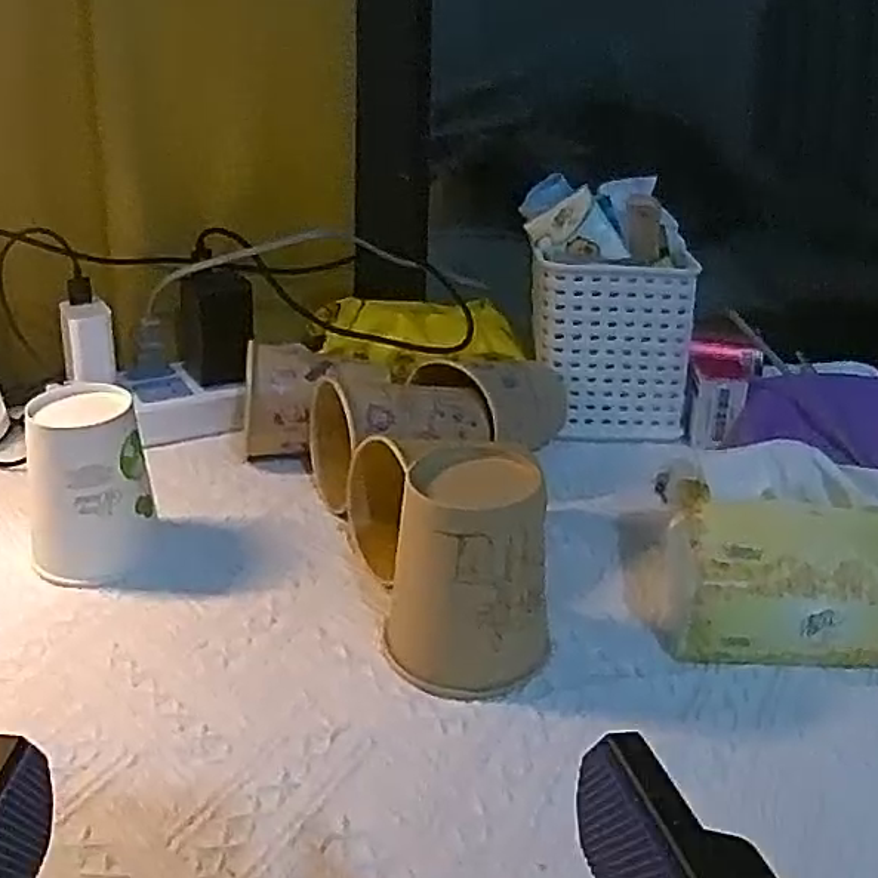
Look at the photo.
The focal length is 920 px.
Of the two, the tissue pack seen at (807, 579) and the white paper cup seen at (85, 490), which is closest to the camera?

tissue pack

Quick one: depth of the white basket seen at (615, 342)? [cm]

53.1

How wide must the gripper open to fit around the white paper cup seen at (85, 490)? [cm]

5.9

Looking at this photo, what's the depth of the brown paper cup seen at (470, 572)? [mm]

344

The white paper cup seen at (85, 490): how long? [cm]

10.1

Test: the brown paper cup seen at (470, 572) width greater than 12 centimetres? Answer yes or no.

No

